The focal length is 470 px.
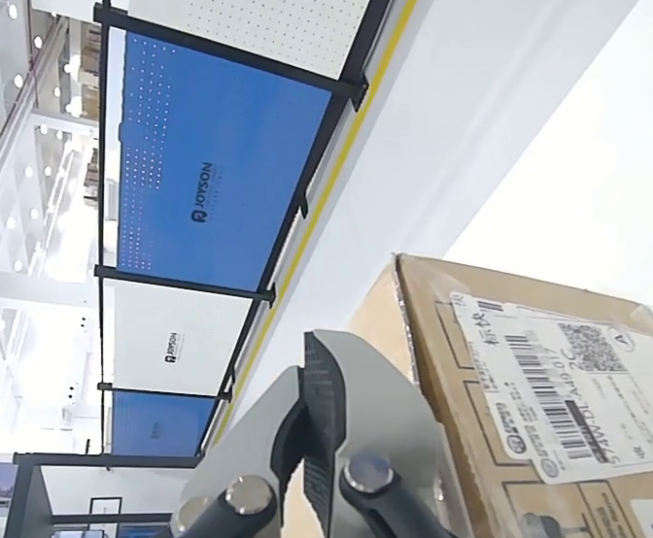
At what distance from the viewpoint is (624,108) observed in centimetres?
29.9

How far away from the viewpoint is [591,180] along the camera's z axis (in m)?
0.313

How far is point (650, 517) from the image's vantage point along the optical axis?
14.6cm

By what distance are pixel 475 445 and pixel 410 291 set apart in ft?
0.212

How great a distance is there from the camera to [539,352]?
18.7 centimetres

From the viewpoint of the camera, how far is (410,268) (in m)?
0.195

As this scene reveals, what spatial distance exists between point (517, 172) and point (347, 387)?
336 mm

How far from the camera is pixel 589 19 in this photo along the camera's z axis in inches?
45.12

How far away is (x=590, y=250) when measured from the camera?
30.4cm

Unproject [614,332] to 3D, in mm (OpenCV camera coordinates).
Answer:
(136, 31, 218)

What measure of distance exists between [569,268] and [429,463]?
0.273 meters

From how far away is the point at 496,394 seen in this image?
0.527 feet

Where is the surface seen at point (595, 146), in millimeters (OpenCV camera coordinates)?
(173, -77, 314)

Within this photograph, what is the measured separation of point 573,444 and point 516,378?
3.0 centimetres

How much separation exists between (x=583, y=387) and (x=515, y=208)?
221 millimetres

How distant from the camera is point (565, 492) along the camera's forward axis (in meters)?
0.141

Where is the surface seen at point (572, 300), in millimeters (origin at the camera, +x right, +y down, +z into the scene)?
(117, 17, 223)
